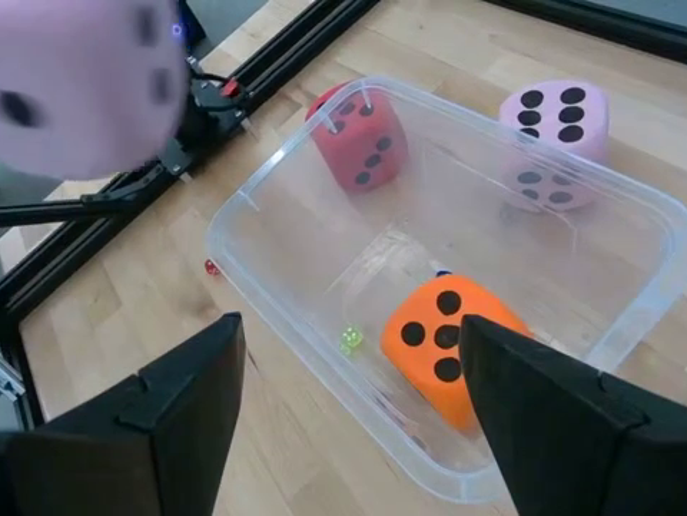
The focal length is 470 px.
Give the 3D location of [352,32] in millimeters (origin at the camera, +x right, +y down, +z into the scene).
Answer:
(12, -312, 643)

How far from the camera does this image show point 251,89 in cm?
63.0

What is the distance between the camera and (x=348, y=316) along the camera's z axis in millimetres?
441

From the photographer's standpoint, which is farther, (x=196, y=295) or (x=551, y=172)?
(x=196, y=295)

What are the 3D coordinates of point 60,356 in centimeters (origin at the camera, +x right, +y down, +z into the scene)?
(-34.2, 11.9, 54.0)

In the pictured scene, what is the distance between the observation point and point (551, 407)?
75mm

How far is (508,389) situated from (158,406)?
0.061 metres

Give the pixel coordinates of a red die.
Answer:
(357, 136)

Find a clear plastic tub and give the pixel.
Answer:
(286, 181)

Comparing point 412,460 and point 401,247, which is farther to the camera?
point 401,247

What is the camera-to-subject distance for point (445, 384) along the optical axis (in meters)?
0.300

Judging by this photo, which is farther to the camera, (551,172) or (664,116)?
(664,116)

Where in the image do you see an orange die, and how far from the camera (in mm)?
(445, 337), 312 mm

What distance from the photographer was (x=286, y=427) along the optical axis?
407 millimetres

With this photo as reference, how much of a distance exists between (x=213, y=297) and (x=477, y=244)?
27.9cm

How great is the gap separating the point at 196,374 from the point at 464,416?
0.895 ft

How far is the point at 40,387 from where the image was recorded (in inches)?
20.78

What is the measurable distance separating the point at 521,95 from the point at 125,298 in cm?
47.6

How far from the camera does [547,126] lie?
1.214 feet

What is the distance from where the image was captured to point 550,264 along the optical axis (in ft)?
1.315
